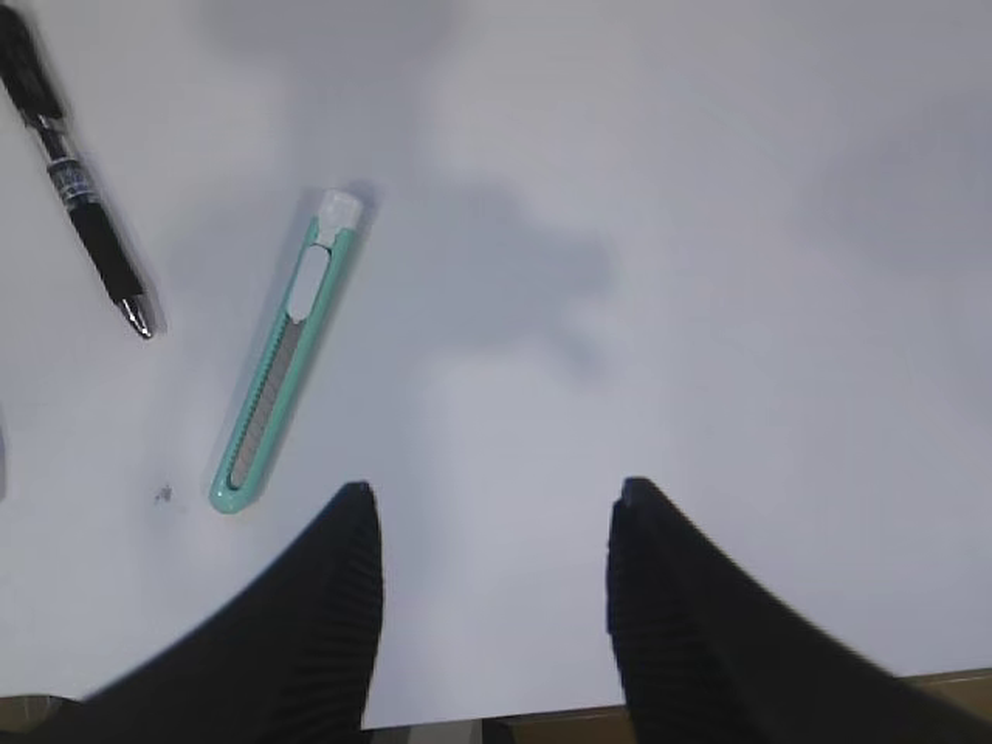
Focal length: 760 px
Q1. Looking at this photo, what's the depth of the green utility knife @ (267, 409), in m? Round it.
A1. Around 0.29 m.

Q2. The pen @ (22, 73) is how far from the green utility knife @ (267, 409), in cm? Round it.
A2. Around 15 cm, point to point.

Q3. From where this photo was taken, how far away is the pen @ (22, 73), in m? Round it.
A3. Its depth is about 0.28 m.

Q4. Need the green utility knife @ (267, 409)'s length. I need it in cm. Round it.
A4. It's 13 cm long.

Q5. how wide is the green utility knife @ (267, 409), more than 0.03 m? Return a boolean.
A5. False

